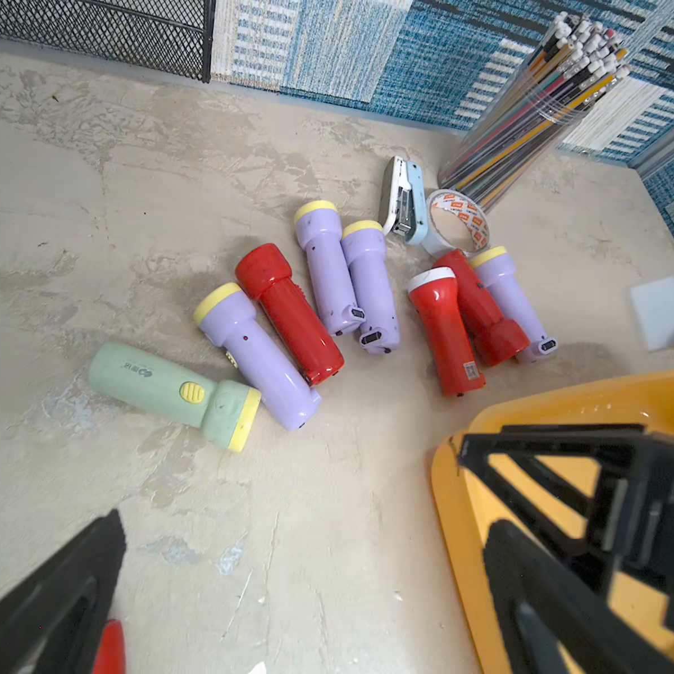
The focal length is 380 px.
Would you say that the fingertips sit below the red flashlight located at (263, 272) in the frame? Yes.
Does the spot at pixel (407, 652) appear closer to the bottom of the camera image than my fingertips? Yes.
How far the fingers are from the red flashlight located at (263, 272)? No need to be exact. 249 millimeters.
